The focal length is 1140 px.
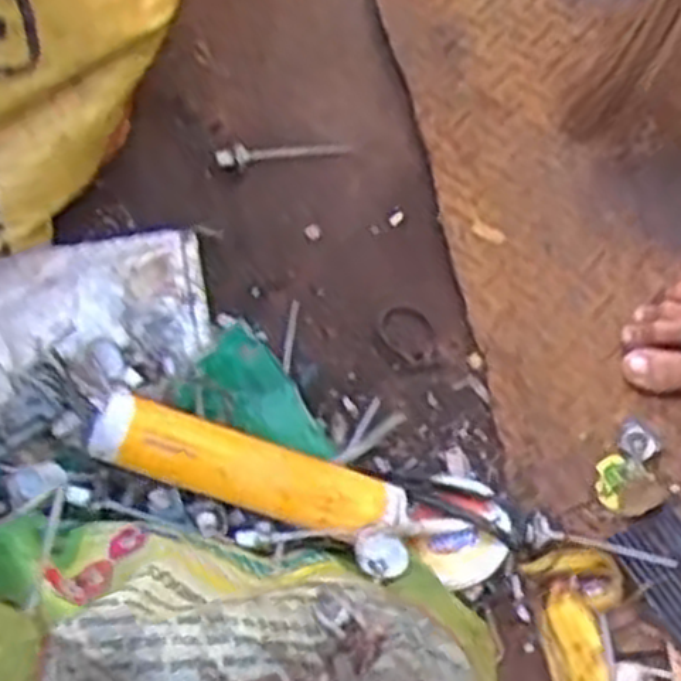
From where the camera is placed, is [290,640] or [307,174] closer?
[290,640]

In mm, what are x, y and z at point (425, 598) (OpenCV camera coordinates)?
(55, 166, 726)

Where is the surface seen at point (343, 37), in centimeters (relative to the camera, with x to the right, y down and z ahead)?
(0.1, -27.2, 107.1)

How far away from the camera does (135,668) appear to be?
0.552 meters

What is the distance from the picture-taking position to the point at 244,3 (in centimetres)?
103.0

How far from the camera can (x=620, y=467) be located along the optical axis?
866 mm

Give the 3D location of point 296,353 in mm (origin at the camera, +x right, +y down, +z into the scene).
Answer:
(-35, 11, 910)

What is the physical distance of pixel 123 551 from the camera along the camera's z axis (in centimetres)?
66.9

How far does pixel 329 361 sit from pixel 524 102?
293mm

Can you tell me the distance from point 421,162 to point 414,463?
28.3 centimetres

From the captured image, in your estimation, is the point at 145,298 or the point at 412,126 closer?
the point at 145,298

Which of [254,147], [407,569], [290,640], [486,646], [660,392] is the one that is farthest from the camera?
[254,147]

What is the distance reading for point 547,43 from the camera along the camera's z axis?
41.00 inches

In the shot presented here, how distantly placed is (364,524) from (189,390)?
0.153 metres

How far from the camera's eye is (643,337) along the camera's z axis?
2.961 feet

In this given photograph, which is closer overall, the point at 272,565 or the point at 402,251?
the point at 272,565

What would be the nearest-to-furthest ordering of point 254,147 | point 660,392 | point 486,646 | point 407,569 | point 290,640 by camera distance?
point 290,640, point 486,646, point 407,569, point 660,392, point 254,147

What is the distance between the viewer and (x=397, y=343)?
0.927 metres

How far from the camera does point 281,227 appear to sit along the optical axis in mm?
974

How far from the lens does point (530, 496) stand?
33.57 inches

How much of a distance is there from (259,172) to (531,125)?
235mm

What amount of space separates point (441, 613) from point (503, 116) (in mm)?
477

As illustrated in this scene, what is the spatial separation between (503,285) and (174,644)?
471mm
